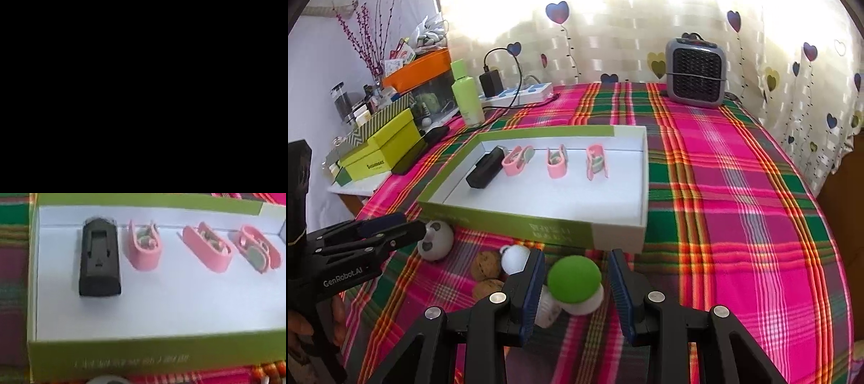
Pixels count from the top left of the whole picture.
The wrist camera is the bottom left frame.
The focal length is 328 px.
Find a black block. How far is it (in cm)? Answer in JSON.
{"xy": [100, 263], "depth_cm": 20.4}
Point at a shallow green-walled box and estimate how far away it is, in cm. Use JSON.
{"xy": [184, 353], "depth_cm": 16.2}
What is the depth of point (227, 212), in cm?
27.0
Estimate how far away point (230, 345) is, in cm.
16.4
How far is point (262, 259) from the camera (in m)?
0.25
